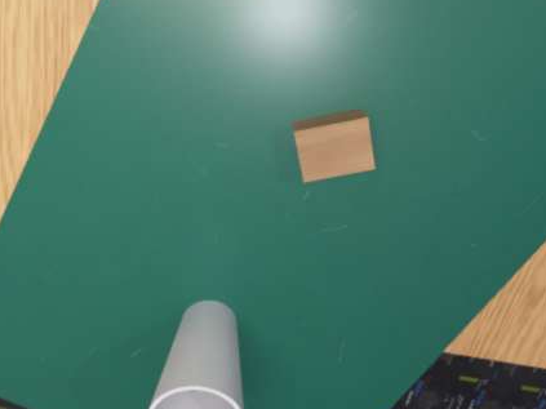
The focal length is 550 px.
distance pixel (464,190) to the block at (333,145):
0.122 metres
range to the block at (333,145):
0.402 metres
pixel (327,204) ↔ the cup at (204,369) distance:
0.159 metres
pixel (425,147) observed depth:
0.429 metres
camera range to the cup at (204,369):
0.400 metres
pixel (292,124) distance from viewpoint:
0.419 metres
